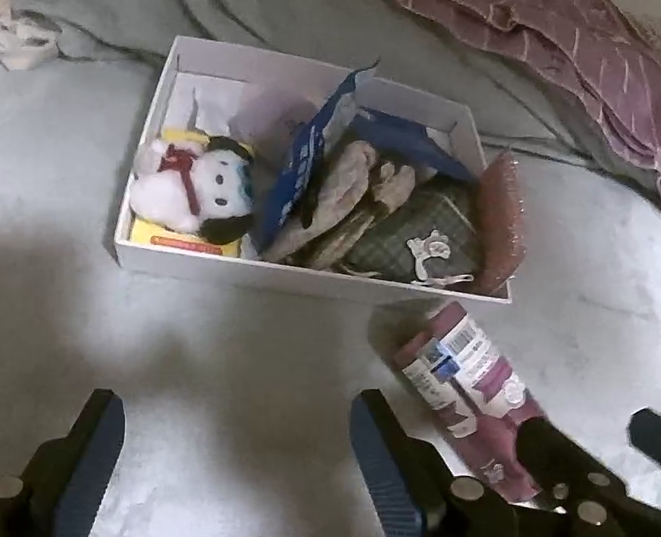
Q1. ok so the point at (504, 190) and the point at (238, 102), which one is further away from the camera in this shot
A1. the point at (238, 102)

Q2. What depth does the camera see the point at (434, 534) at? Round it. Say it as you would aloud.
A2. seven centimetres

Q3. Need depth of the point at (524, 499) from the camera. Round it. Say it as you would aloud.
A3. twenty-four centimetres

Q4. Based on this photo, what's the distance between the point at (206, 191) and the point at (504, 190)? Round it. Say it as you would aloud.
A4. nineteen centimetres

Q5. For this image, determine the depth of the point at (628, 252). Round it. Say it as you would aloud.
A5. forty-five centimetres

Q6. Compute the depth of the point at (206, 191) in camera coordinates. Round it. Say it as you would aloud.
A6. twenty-five centimetres

